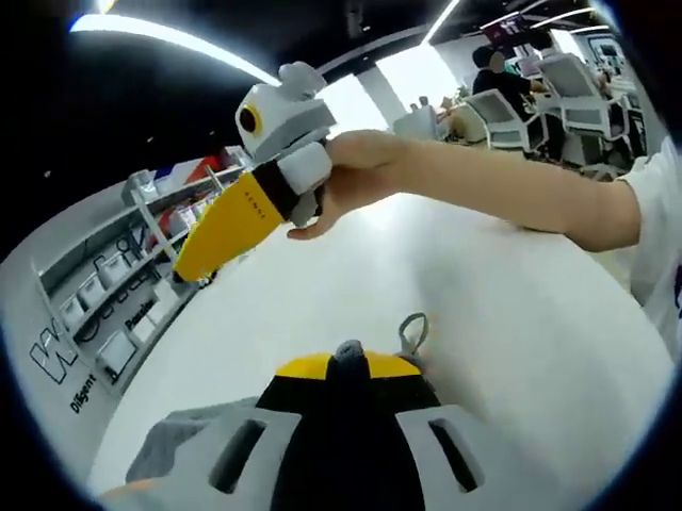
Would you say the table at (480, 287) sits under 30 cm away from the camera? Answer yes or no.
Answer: Yes.
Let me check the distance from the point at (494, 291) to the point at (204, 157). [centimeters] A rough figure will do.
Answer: 530 cm or so.
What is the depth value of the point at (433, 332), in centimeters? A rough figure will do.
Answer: Estimated at 15 cm.
